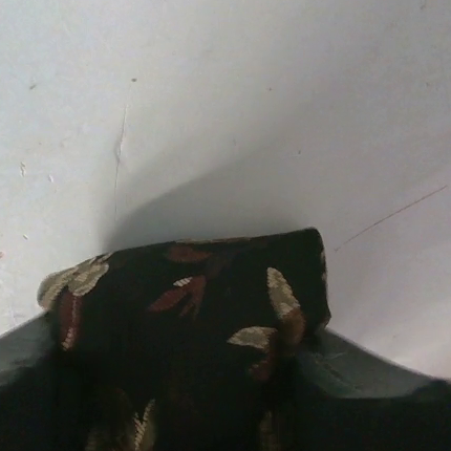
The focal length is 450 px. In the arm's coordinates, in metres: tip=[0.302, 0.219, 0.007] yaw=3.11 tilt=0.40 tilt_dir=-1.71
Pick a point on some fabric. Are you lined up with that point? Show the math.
Fabric: pixel (183, 317)
Spot straight below the gripper: (170, 288)
Offset right in the picture ≈ 0.001 m
Offset up in the picture ≈ 0.023 m (measured parallel to the ground, though from here the point appears below the landing spot)
Picture right, in the arm's axes = (cos(yaw), sin(yaw)) = (cos(3.11), sin(3.11)) = (-1.000, 0.032)
Picture up, in the arm's axes = (-sin(yaw), cos(yaw)) = (-0.032, -1.000)
Move = offset right × picture right + offset up × picture up = 0.001 × (-1.000, 0.032) + 0.023 × (-0.032, -1.000) = (-0.002, -0.023) m
New position = tip + move = (0.302, 0.219) + (-0.002, -0.023) = (0.300, 0.196) m
Length of the move = √((-0.002)² + (-0.023)²) = 0.023 m
Lined up (within 0.02 m)? 0.023 ≥ 0.02, so no
